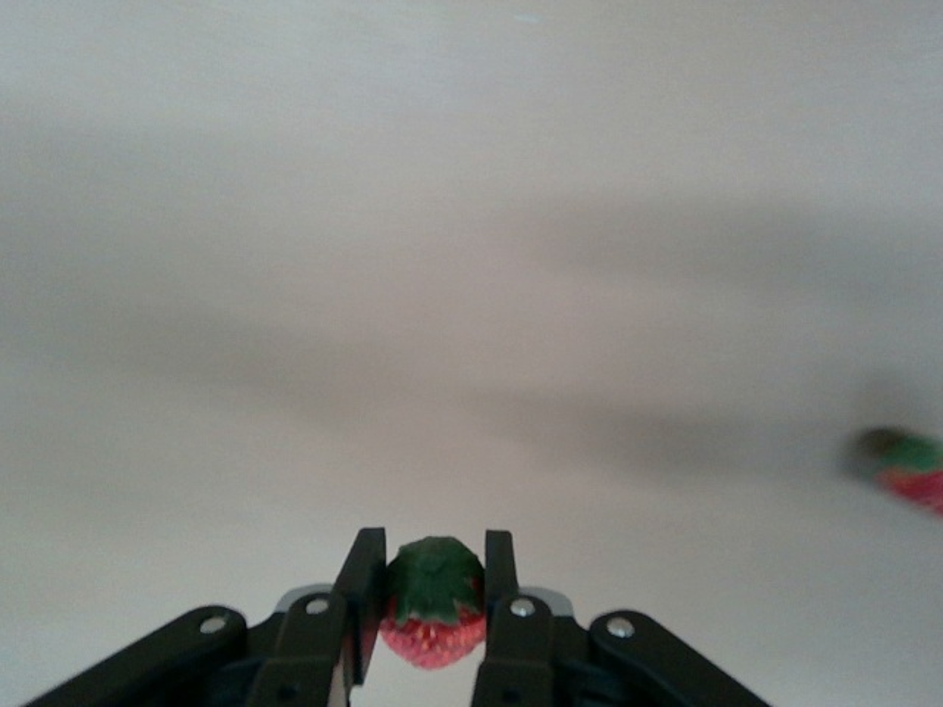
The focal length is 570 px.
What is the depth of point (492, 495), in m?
0.330
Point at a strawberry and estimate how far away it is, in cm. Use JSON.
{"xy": [433, 622], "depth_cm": 14.2}
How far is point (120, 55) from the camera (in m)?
0.269
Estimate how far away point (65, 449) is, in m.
0.373
